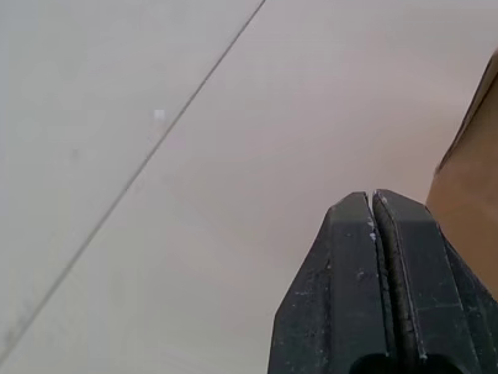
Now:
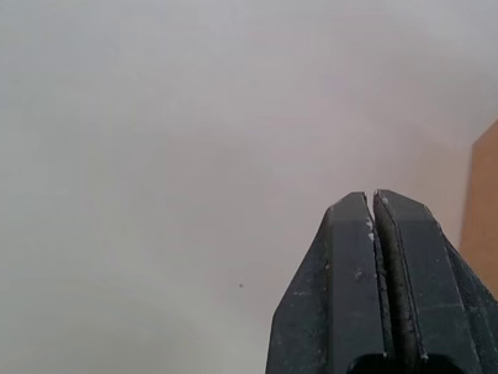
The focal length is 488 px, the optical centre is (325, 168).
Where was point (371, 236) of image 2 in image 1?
on the gripper
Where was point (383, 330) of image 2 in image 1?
on the gripper
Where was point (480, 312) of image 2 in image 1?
on the gripper
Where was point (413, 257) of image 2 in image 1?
on the gripper
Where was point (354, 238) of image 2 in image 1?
on the gripper
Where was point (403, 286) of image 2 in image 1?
on the gripper
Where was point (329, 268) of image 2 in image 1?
on the gripper
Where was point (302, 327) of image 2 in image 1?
on the gripper
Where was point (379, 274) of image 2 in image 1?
on the gripper
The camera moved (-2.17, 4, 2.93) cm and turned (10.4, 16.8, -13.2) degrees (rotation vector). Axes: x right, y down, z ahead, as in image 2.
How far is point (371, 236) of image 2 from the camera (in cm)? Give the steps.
Match in image 1: it moves with the camera, so can't triangulate
Depth ≈ 7.4 cm
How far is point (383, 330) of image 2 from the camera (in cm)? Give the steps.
Match in image 1: it moves with the camera, so can't triangulate
Depth ≈ 6.2 cm
